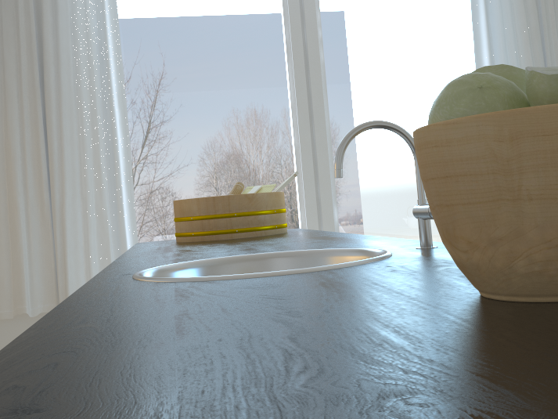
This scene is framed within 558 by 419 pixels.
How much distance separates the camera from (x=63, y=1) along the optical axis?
3.44m

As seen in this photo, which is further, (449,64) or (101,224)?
(449,64)

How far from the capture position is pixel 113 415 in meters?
0.32

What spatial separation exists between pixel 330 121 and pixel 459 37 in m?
0.91

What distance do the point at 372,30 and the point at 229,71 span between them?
2.79 ft

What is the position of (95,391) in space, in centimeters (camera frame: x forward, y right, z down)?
(37, -9, 9)

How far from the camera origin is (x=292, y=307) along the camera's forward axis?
1.98 ft

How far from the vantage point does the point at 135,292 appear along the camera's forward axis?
836 mm

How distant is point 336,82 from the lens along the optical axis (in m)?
3.82

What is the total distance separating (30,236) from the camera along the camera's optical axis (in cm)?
339

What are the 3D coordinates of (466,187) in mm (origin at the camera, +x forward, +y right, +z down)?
(511, 139, -16)

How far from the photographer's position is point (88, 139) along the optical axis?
3432 mm

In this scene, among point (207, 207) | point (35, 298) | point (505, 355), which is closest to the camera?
point (505, 355)

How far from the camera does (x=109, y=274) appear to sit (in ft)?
3.78

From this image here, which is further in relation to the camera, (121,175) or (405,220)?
(405,220)

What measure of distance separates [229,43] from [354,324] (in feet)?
11.2

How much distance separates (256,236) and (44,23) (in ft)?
6.33

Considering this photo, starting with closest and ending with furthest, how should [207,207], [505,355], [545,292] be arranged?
[505,355]
[545,292]
[207,207]

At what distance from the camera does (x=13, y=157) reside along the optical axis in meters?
3.38

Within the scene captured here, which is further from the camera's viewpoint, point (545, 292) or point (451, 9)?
point (451, 9)

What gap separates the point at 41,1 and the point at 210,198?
186 cm

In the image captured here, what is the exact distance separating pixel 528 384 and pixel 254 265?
3.21 ft

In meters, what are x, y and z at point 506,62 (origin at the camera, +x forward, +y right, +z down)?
(3.78, 1.26, -0.82)
